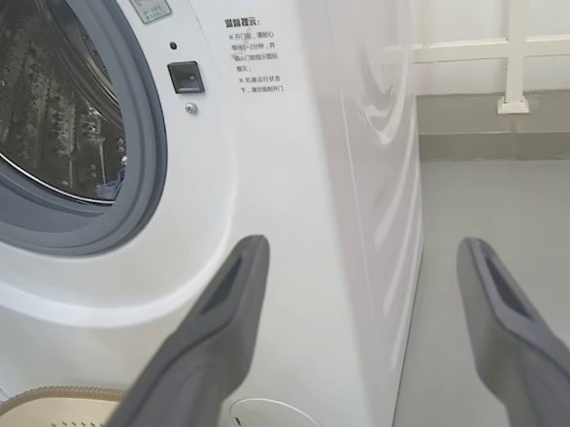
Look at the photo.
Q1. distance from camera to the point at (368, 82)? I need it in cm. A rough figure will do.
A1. roughly 43cm

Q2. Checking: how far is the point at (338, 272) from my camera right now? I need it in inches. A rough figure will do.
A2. roughly 15in

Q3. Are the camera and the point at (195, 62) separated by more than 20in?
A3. no

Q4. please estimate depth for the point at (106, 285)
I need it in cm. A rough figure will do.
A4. roughly 51cm

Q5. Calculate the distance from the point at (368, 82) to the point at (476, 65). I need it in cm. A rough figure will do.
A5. roughly 92cm

